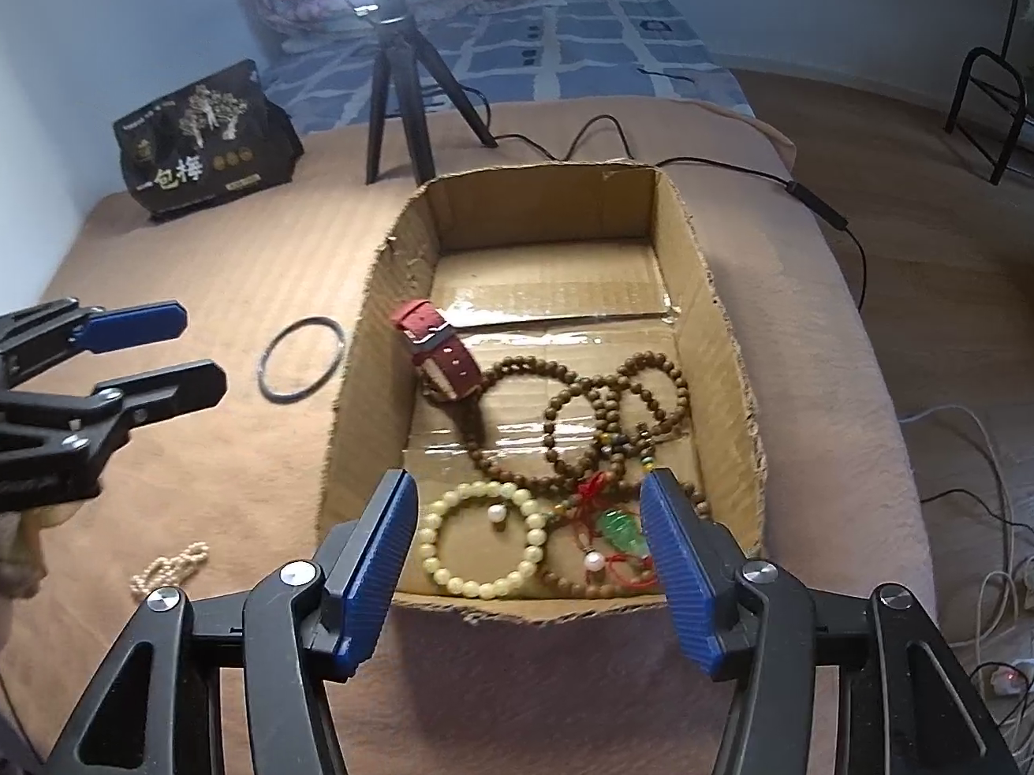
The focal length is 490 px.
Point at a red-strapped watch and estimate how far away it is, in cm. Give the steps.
Pixel: (440, 353)
Edge pixels: (404, 303), (467, 396)
Span in the image = √((467 − 404)² + (396 − 303)²) = 112 px
True span ≈ 5.8 cm
Distance from the camera = focal length × true span ÷ span in the image = 490 × 5.8 ÷ 112 = 25.4 cm
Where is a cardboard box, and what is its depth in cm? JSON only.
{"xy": [576, 264], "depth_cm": 32.7}
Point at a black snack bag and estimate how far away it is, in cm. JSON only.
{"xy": [207, 143], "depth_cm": 42.8}
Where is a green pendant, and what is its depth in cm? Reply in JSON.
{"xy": [619, 527], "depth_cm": 21.1}
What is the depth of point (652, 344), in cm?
28.1
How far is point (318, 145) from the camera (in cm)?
52.0
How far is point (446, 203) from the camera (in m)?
0.324
